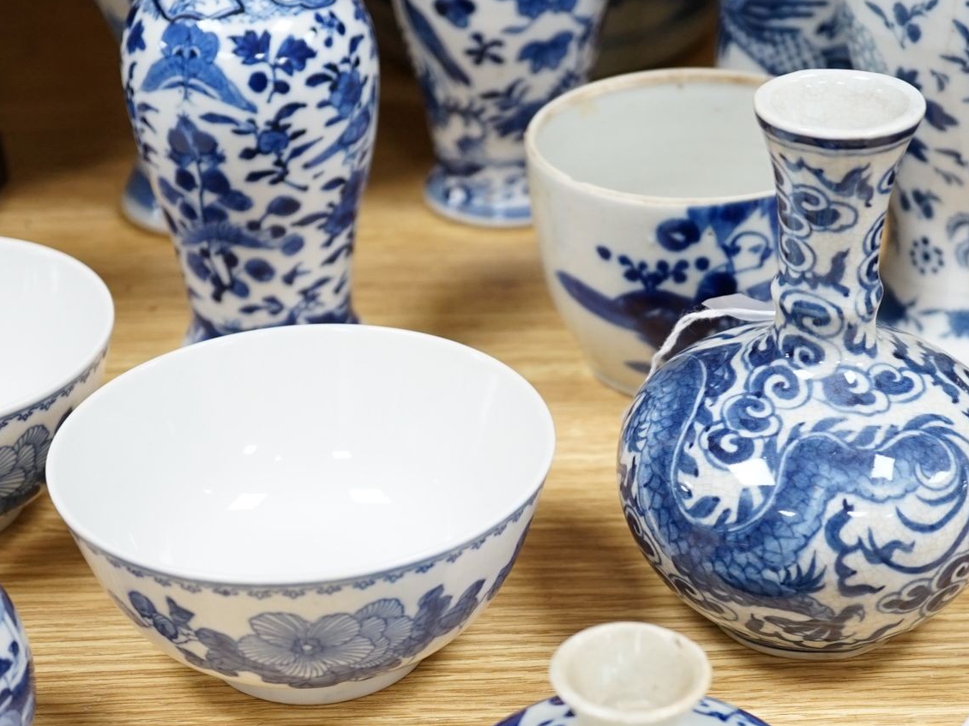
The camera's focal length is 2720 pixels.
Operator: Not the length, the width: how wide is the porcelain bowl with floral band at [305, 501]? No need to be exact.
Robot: 0.13 m
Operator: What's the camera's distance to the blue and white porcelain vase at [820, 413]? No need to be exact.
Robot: 0.67 m
